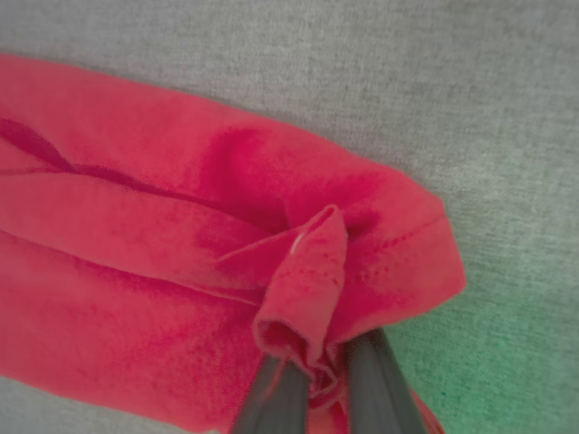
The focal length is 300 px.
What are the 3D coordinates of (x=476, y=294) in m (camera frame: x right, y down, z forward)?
(0.054, 0.023, 0.081)

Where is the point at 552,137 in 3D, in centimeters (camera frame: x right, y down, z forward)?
(7.3, -2.2, 7.4)

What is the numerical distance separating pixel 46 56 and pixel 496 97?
0.172m

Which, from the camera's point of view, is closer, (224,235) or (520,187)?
(520,187)

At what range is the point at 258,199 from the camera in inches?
3.81

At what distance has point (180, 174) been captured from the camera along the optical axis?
10.3cm

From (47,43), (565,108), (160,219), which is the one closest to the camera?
(565,108)

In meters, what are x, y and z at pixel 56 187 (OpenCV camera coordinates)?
(-0.083, -0.010, 0.114)

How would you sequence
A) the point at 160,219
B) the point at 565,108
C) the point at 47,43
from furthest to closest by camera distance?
1. the point at 47,43
2. the point at 160,219
3. the point at 565,108

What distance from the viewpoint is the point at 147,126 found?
10.4 cm

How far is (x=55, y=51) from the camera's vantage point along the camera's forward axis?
0.129 meters

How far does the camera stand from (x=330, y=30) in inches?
3.65

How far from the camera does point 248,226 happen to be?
98 mm

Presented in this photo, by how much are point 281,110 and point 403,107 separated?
0.039m

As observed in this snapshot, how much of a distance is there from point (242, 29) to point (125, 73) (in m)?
0.049

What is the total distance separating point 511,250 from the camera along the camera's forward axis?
3.05 inches

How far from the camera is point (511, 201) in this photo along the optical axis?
7.7cm

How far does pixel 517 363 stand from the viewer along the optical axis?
0.257 ft

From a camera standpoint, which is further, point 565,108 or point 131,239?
point 131,239

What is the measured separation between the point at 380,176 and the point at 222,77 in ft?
0.213

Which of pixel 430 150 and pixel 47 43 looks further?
pixel 47 43

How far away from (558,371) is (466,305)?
0.031m

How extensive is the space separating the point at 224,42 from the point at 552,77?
0.335ft
